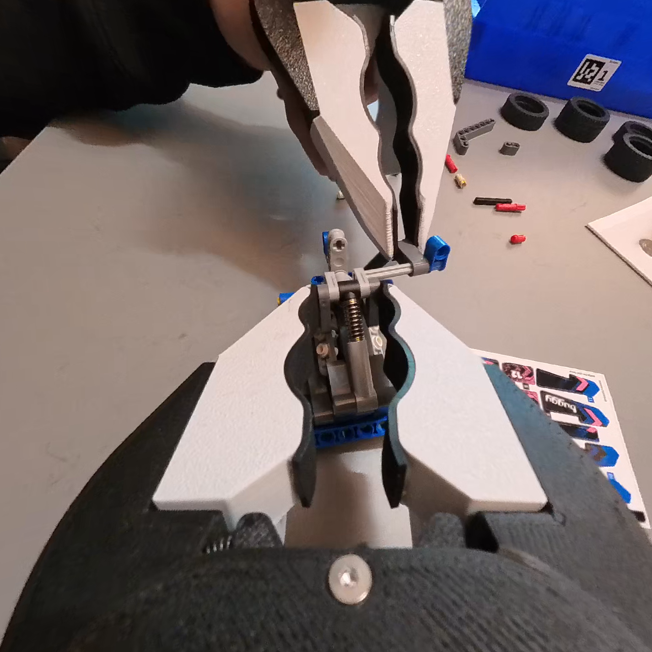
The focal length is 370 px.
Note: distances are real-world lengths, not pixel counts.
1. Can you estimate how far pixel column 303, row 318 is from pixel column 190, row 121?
23.2 centimeters
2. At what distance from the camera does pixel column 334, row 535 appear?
14.8 centimeters
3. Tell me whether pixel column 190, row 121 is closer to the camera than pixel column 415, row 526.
no
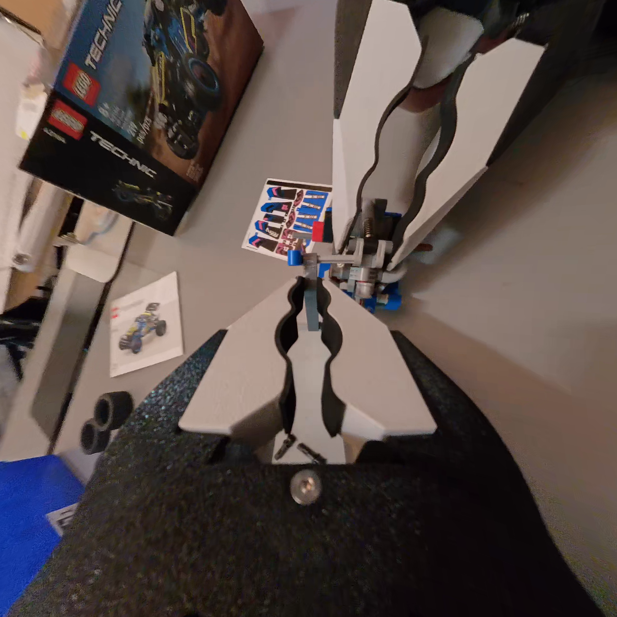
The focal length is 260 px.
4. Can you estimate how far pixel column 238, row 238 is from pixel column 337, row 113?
18.9 centimeters
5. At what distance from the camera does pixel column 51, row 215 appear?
27.9 centimeters
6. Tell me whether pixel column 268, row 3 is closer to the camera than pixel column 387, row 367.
no
